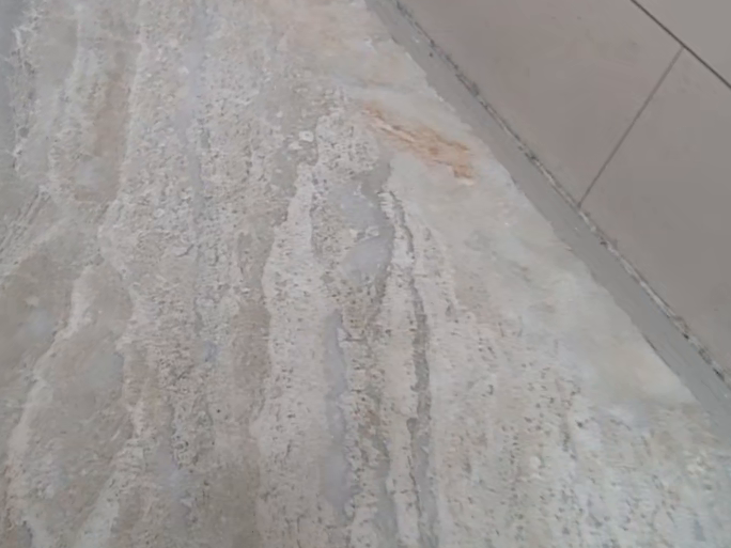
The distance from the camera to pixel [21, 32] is 0.292 m.
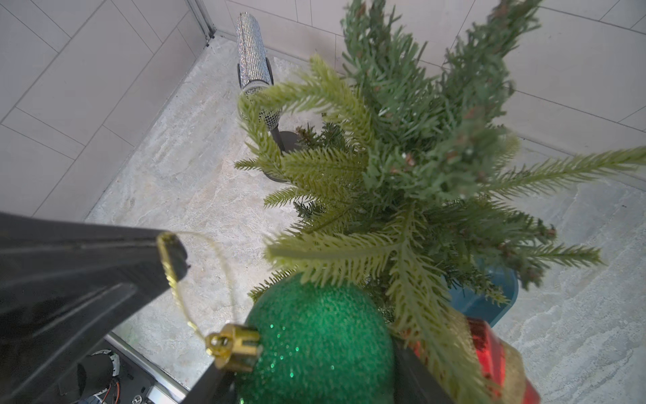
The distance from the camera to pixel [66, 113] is 0.472 m.
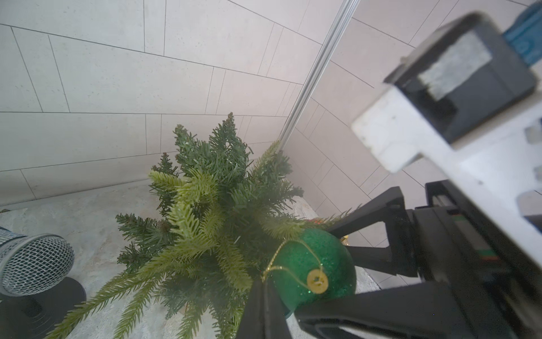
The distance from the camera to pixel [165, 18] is 0.366 m.
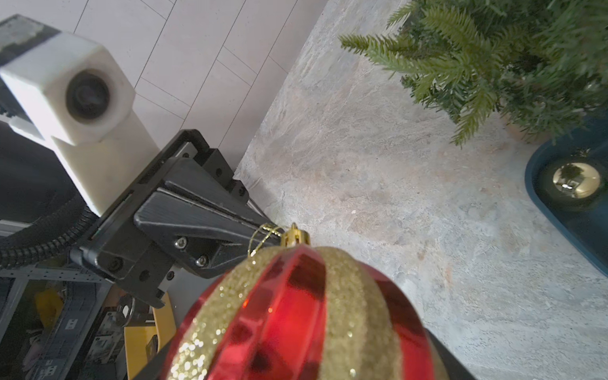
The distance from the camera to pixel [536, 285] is 0.324 m.
